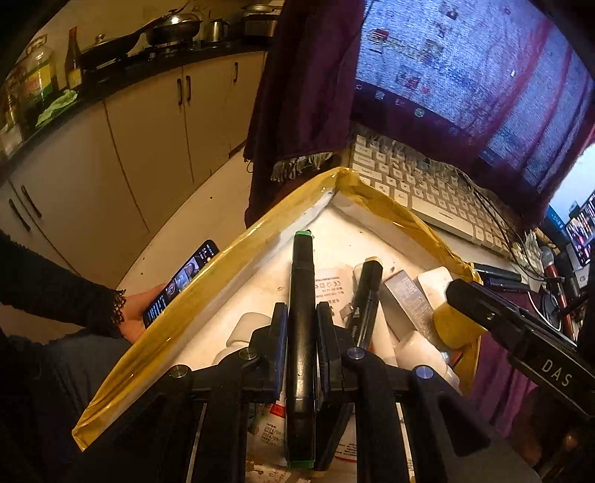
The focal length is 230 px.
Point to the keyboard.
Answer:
(428, 193)

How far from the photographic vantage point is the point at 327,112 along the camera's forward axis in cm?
20.0

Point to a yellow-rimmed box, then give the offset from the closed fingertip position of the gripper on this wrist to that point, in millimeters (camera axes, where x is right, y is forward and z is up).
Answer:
(238, 256), offset (-35, 2, 31)

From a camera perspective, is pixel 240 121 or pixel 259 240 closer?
pixel 259 240

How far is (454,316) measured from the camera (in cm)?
11.9

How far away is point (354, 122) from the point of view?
0.814ft

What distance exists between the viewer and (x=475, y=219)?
0.801 ft

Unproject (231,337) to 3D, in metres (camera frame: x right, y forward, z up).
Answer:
(-0.037, 0.116, -0.048)

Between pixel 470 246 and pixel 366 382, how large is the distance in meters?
0.276

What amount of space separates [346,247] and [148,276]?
994 mm

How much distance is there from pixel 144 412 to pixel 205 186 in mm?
1347

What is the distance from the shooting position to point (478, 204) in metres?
0.258

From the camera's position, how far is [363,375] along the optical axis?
0.215 feet

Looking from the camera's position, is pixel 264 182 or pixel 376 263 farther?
pixel 264 182

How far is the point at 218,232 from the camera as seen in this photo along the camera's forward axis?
1.060 meters

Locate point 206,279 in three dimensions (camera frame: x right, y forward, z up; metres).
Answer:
(-0.049, 0.115, -0.015)

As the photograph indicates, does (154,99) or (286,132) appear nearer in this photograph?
(286,132)

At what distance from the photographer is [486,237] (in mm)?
232

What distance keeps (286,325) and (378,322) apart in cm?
6.8
